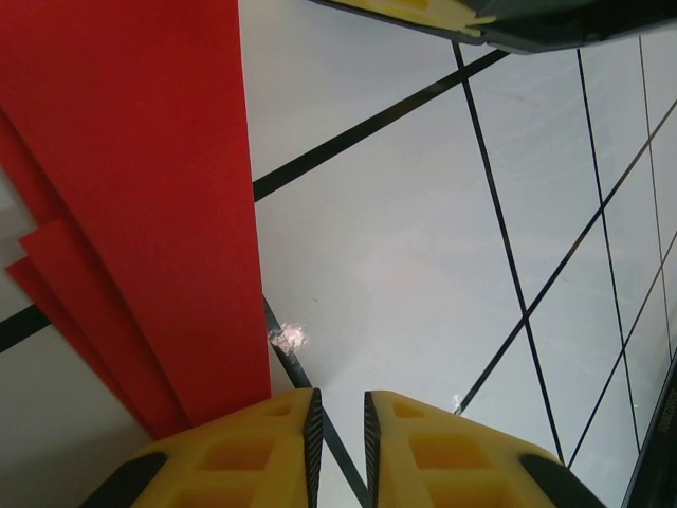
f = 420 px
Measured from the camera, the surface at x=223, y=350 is 9 centimeters away.
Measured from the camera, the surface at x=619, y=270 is 25 centimeters away.
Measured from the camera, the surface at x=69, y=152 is 7 centimeters away.
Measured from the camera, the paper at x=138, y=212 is 7 centimeters away.
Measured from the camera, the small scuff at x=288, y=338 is 10 centimeters away.
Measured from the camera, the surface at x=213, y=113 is 8 centimeters away.
